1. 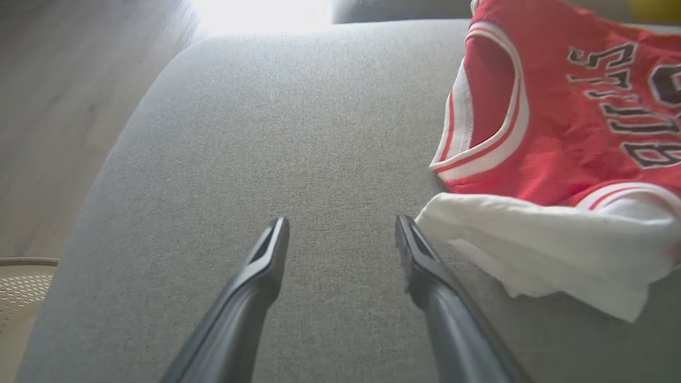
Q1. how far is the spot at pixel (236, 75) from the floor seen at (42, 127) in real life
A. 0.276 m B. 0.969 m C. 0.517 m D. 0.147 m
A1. B

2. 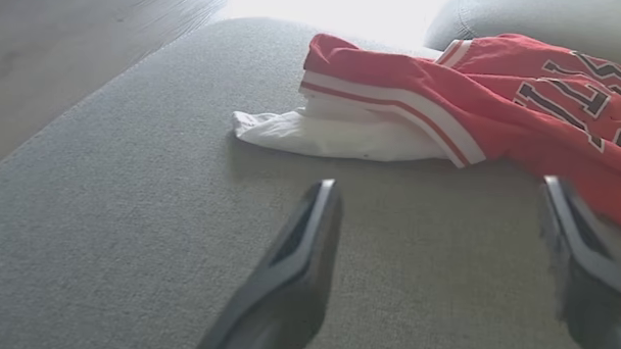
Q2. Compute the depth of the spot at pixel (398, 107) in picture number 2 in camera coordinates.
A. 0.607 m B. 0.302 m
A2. B

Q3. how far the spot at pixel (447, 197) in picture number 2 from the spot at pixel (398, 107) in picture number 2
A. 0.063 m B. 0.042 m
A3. A

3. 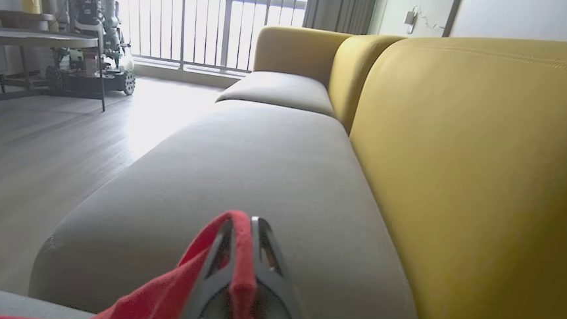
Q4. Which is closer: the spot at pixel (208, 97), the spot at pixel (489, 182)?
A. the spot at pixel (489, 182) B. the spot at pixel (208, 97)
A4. A

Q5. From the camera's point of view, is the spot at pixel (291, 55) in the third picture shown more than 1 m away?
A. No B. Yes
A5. B

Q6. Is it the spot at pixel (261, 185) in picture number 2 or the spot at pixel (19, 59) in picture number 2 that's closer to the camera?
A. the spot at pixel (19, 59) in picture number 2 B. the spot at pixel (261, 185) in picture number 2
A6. B

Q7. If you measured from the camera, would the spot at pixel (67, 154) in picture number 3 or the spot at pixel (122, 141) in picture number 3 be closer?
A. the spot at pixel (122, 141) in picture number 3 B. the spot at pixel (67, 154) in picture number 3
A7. B

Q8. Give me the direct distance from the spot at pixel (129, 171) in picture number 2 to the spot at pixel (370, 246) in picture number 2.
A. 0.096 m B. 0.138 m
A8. B

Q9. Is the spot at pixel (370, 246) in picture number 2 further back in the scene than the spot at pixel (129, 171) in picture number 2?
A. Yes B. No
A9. B

